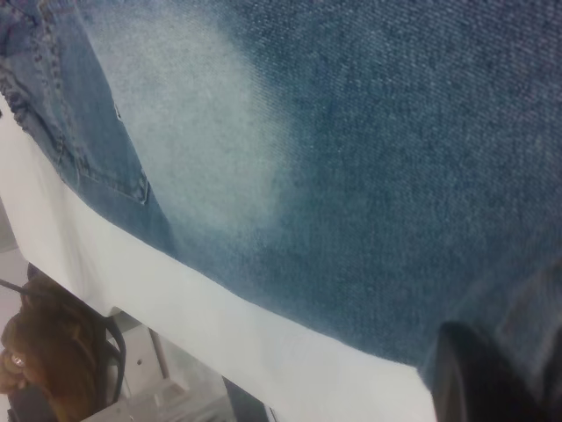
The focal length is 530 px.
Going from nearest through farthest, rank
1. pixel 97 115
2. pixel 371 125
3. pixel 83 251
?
pixel 371 125
pixel 97 115
pixel 83 251

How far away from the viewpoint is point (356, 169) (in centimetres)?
16.6

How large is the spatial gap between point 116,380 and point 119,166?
188.4 centimetres

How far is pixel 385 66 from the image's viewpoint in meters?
0.148

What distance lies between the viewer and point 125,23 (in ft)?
0.747

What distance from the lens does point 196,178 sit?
22.8 centimetres

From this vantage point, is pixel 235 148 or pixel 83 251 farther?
pixel 83 251

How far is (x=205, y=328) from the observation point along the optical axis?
1.055ft

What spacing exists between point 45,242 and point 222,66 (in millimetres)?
525

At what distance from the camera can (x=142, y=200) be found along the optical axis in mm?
307

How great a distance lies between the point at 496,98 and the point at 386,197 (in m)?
0.043

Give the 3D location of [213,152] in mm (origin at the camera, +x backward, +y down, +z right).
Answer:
(-211, -25, -25)

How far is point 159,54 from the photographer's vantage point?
0.706 feet

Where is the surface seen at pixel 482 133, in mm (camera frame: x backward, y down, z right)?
(-136, -21, 52)

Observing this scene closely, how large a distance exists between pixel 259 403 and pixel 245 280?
0.099m

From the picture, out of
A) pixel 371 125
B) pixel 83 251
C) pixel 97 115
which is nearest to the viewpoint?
pixel 371 125

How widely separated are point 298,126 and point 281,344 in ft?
0.408

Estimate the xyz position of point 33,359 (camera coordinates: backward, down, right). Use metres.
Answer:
(-1.764, 0.469, -0.794)

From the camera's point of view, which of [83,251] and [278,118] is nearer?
[278,118]

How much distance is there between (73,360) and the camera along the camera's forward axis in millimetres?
1815

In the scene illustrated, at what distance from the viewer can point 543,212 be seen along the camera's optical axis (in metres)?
0.130

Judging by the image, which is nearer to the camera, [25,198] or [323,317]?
[323,317]
